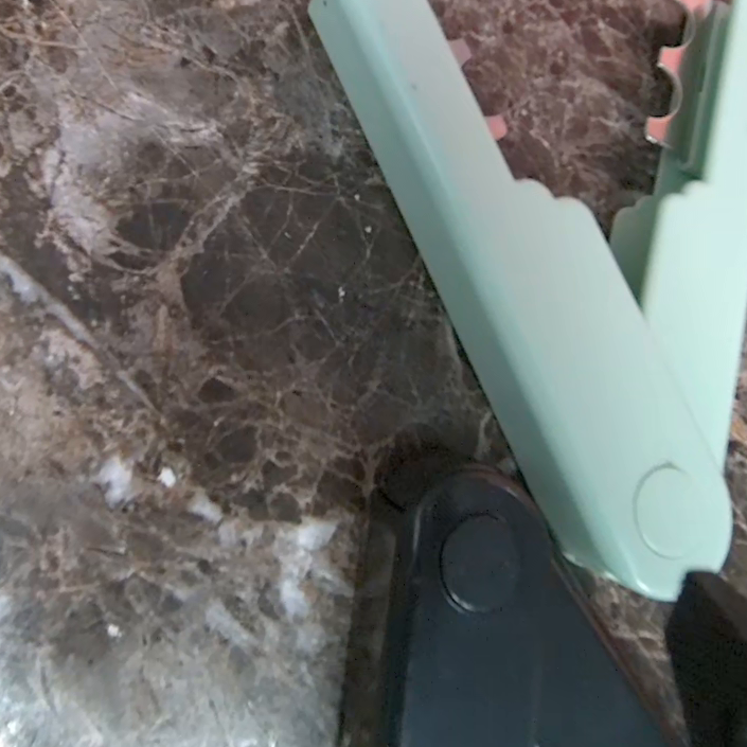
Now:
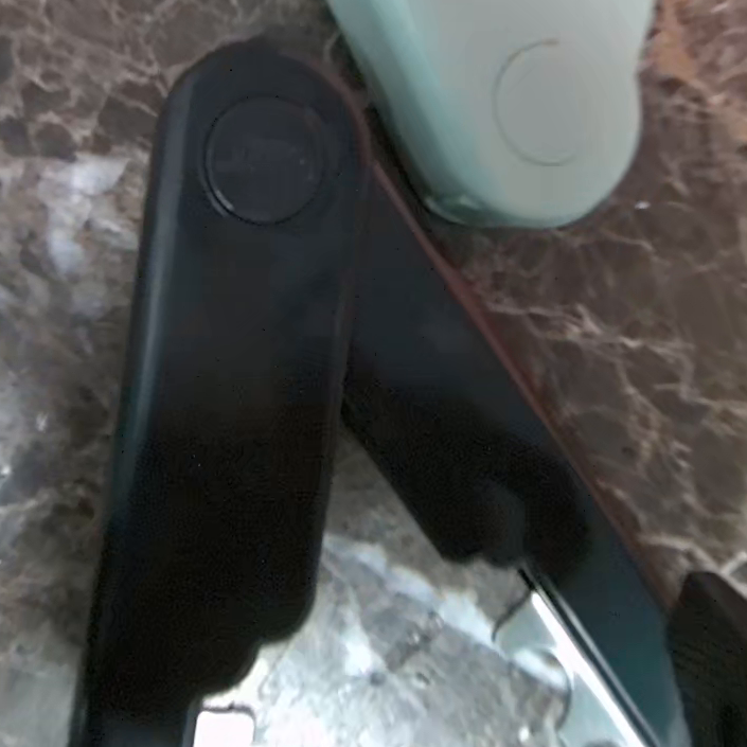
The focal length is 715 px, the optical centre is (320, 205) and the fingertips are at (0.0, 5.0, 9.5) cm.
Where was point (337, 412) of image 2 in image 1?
out of view
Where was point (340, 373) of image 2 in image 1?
[534, 727]
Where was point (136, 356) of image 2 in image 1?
[394, 722]
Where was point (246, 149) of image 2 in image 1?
[469, 557]
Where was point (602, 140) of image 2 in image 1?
[708, 539]
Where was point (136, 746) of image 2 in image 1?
out of view
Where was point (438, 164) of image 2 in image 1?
[589, 551]
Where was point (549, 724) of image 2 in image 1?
out of view
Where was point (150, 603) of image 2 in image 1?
out of view
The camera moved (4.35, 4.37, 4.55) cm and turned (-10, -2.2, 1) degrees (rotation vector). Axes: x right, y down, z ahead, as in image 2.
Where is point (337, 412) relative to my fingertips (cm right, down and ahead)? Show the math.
Same point in image 1: out of view, so can't triangulate
Depth ~ 9.7 cm
Right of the camera ~ 0.2 cm
Down from the camera ~ 2.6 cm
From the fingertips = (right, down, depth) - fingertips = (0.2, 2.6, 9.7) - (0.0, 5.0, 9.5) = (0.2, -2.4, 0.2) cm
Between the fingers? no
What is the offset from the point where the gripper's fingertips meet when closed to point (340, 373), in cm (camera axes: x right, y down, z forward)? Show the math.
Same point in image 1: (534, 727)
Lens distortion: small
Corrected for the turn = (534, 727) rotated by (10, 2.2, -1) degrees = (548, 557)
Parallax in x = 548 - 340 = 208 px
Pixels from centre = 548 - 320 = 228 px
Depth = (focal length * move right - pixels from centre * move ahead) / parallax = (715 * 4.35 - 228 * 4.55) / 208 = (3110.25 - 1037.4) / 208 = 2072.85 / 208 = 10.0 cm
Right of the camera = (x - centre x) * depth / focal length = (340 - 320) * 10.0 / 715 = 0.3 cm
Down from the camera = (y - centre y) * depth / focal length = (373 - 205) * 10.0 / 715 = 2.3 cm
From the fingertips = (right, down, depth) - fingertips = (0.3, 2.3, 10.0) - (0.0, 5.0, 9.5) = (0.3, -2.7, 0.5) cm
Between the fingers? no
